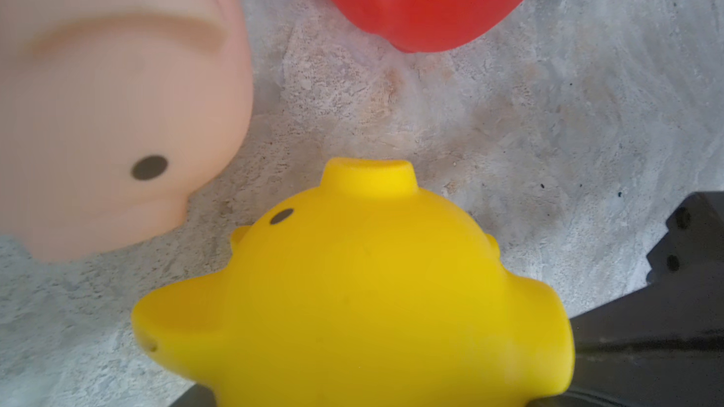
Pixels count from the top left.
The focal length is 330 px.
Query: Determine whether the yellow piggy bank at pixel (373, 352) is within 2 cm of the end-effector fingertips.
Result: nope
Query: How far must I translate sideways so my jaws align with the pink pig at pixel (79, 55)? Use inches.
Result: 2.0 in left
